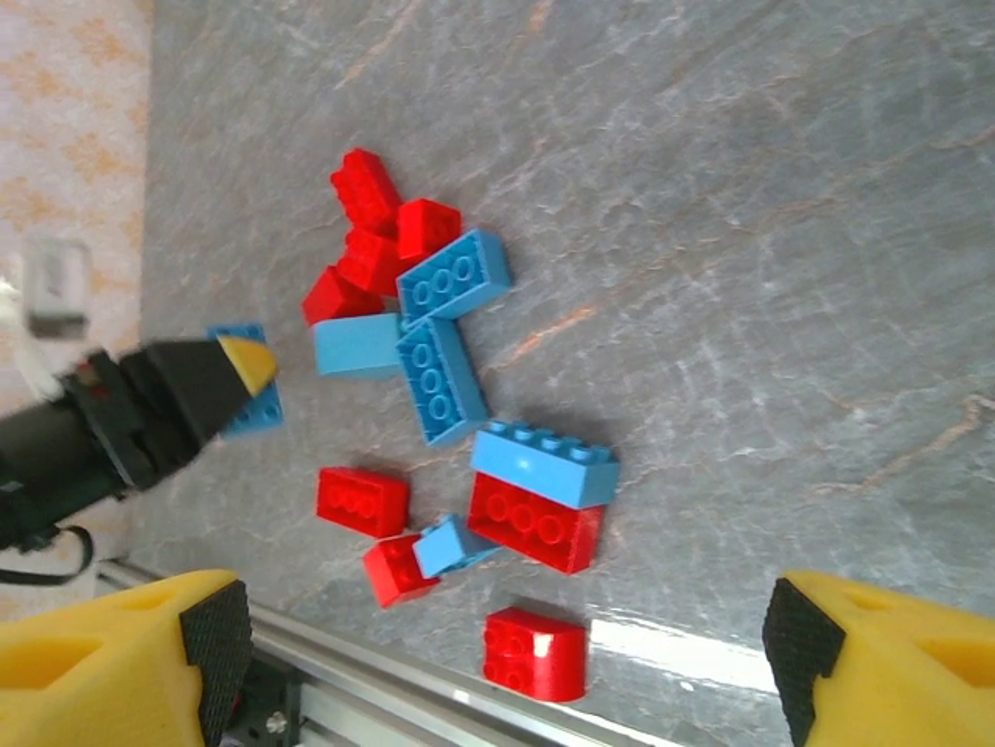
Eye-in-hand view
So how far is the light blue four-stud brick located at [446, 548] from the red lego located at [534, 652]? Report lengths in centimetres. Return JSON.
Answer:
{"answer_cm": 6.4}
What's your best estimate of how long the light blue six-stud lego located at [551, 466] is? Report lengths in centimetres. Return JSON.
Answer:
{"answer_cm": 6.9}
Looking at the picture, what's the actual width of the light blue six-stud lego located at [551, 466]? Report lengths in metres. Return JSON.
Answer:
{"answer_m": 0.027}
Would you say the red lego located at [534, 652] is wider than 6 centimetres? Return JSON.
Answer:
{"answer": false}
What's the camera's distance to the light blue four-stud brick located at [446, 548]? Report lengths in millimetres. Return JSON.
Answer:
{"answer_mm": 304}
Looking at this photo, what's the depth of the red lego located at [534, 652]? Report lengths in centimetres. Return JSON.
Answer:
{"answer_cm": 28.2}
